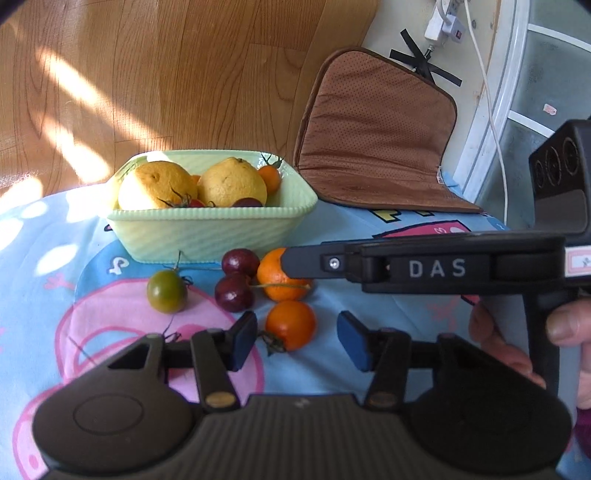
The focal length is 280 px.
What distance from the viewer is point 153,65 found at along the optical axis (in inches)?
9.95

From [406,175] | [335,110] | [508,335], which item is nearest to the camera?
[508,335]

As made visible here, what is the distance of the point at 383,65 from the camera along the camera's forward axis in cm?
36.8

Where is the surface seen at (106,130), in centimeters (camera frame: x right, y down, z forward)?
(-27.2, -17.1, 28.2)

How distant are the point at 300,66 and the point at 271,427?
0.430 meters

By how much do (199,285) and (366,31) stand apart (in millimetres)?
433

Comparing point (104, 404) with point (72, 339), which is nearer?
point (104, 404)

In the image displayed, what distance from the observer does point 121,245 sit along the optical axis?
0.199 metres

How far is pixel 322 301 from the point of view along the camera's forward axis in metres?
0.195

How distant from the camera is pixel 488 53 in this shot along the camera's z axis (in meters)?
0.439

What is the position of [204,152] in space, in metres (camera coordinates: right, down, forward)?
(-0.117, -0.121, 0.299)

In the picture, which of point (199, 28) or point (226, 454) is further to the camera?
point (199, 28)

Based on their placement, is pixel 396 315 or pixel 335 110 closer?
pixel 396 315

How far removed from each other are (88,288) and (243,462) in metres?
0.186

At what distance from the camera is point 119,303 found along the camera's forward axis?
154 mm

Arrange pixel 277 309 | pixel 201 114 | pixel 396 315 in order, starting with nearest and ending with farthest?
pixel 277 309, pixel 396 315, pixel 201 114

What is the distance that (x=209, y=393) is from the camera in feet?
0.200

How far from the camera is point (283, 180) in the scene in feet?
0.919

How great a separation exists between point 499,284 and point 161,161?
237 millimetres

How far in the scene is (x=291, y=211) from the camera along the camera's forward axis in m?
0.188

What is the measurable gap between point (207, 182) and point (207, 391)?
0.642 feet

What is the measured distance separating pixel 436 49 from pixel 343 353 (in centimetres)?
58.8

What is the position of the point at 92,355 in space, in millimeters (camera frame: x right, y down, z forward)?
(-122, 60, 119)
